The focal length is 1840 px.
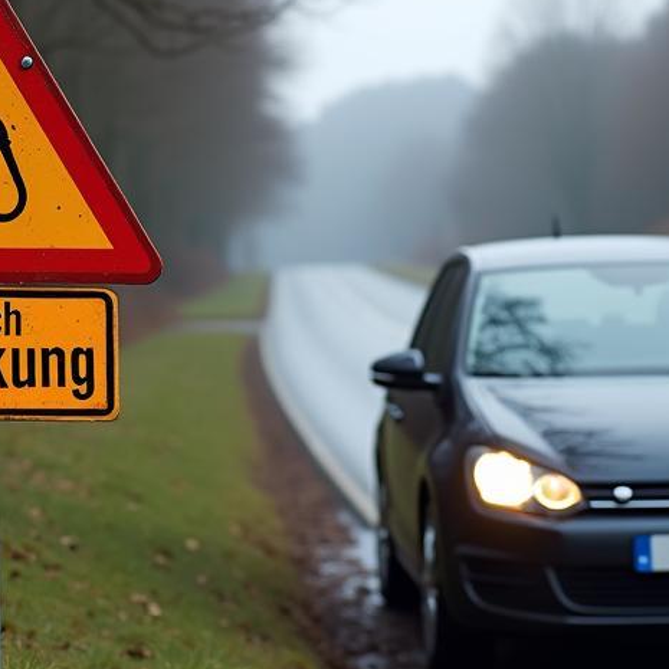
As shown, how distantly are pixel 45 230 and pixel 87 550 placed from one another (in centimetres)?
524

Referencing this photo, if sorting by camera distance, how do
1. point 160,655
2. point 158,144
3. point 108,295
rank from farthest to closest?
point 158,144 → point 160,655 → point 108,295

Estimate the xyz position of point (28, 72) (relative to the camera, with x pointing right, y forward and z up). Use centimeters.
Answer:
(-70, 420, 60)

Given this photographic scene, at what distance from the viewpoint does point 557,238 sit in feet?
32.2

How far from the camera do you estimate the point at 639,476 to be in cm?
701

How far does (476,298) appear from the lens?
342 inches

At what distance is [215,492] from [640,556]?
7.01m

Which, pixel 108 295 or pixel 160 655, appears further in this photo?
pixel 160 655

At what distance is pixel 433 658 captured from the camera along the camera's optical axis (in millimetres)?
7822

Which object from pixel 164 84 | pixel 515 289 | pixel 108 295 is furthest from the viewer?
pixel 164 84

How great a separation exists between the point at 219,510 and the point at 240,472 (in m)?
3.03

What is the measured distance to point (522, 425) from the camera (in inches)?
293

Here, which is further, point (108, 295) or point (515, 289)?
point (515, 289)

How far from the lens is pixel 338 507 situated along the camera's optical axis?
14387 millimetres

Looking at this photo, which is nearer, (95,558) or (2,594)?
(2,594)

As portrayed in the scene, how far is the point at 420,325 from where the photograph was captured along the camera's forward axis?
10163 mm

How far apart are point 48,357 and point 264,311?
168 feet

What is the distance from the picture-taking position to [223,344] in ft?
117

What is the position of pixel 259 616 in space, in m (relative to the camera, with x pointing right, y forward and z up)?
(-0.36, 8.93, -1.37)

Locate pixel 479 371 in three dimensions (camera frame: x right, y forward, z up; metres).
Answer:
(0.65, 8.19, -0.17)

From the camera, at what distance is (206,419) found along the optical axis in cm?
1927

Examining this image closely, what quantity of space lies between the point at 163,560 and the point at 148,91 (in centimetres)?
3201

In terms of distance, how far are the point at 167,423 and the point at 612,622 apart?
10762mm
